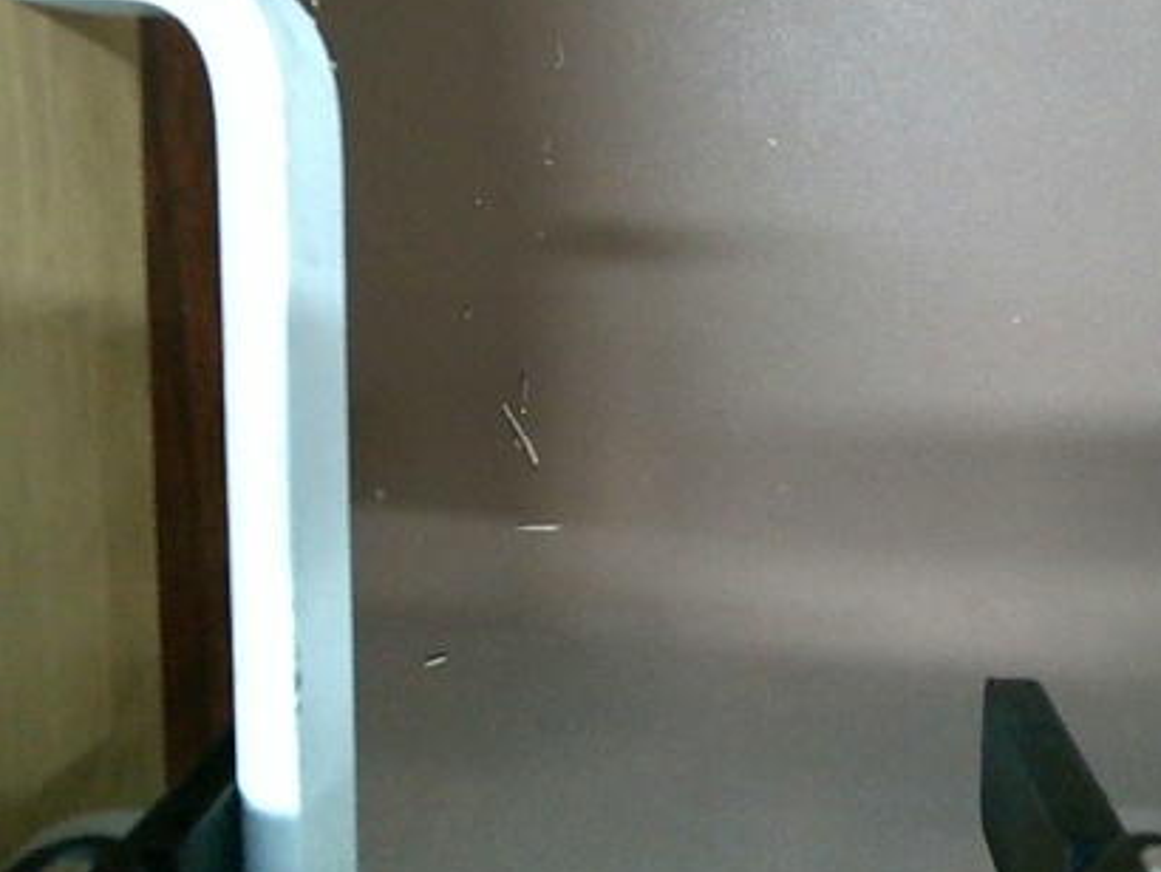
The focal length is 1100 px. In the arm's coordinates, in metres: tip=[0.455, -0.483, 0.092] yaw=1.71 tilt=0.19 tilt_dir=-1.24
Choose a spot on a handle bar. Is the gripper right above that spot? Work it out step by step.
Handle bar: at (284, 420)
Spot straight below the gripper: (769, 495)
Gap right in the picture ≈ -0.024 m
Gap up in the picture ≈ 0.056 m
Picture right, in the arm's axes = (cos(yaw), sin(yaw)) = (cos(1.71), sin(1.71)) = (-0.139, 0.990)
Picture up, in the arm's axes = (-sin(yaw), cos(yaw)) = (-0.990, -0.139)
Move = gap right × picture right + gap up × picture up = -0.024 × (-0.139, 0.990) + 0.056 × (-0.990, -0.139) = (-0.052, -0.032) m
Target = tip + move = (0.455, -0.483) + (-0.052, -0.032) = (0.403, -0.515) m
Length of the move = √((-0.052)² + (-0.032)²) = 0.061 m
Lined up (within 0.02 m)? 0.061 ≥ 0.02, so no
